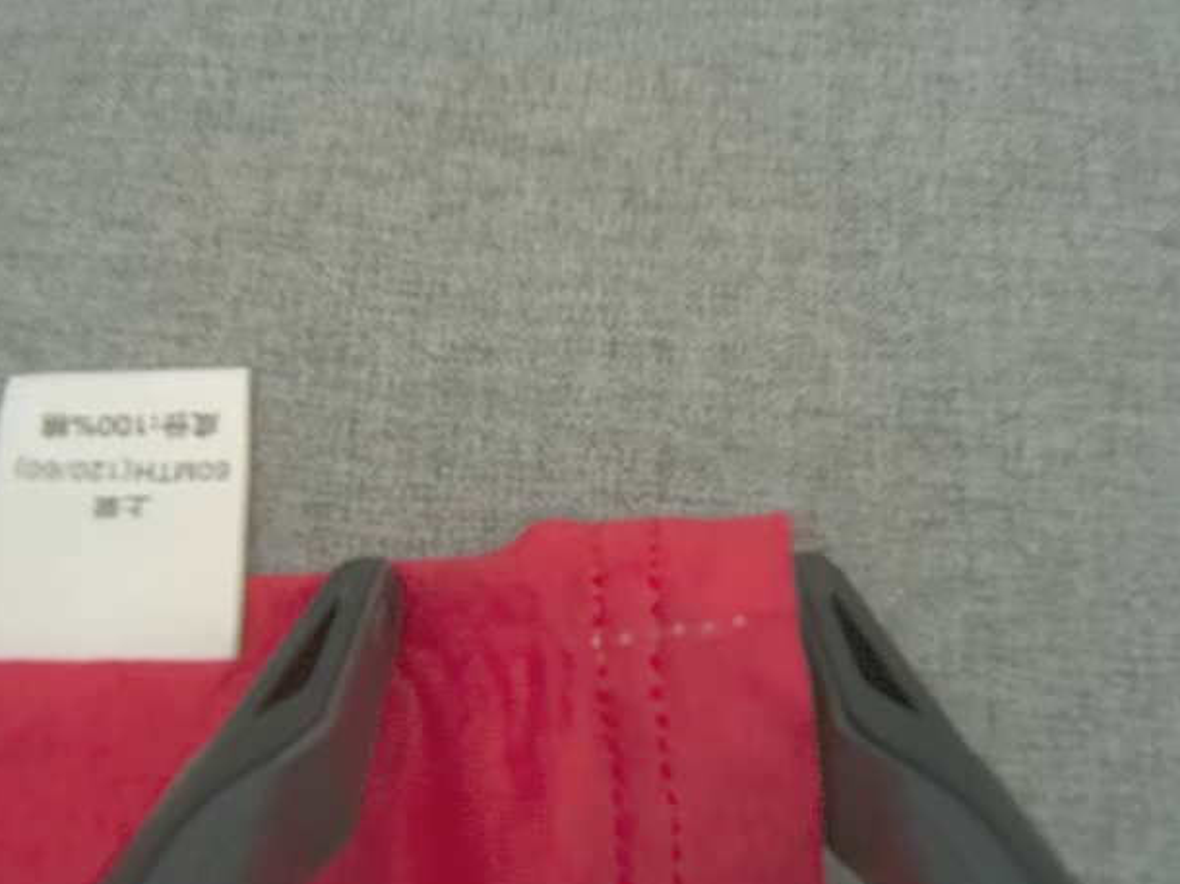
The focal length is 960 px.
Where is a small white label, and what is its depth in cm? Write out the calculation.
Position in the image: (103, 580)
Edge pixels: (103, 373), (103, 658)
Apparent span = 658 − 373 = 285 px
Actual span ≈ 2.7 cm
Distance from the camera = focal length × actual span ÷ apparent span = 960 × 2.7 ÷ 285 = 9.1 cm
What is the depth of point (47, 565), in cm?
8.8
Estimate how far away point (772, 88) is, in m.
0.10
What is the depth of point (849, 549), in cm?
9.4
